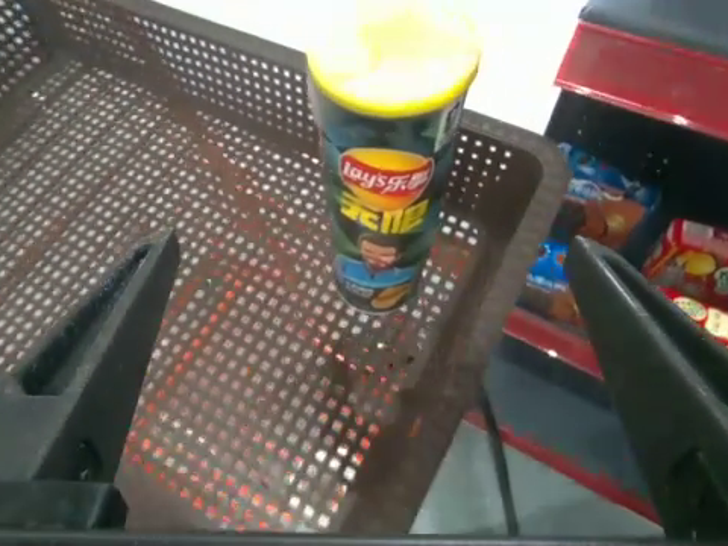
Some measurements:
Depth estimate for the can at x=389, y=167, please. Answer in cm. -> Its depth is about 22.6 cm.
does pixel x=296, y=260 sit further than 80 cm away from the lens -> Nope
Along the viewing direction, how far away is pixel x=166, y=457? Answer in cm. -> About 33.8 cm from the camera.
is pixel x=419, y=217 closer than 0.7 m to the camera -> Yep
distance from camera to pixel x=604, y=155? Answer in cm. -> It's roughly 65.4 cm from the lens.
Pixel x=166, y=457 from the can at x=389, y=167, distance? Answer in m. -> About 0.256 m.
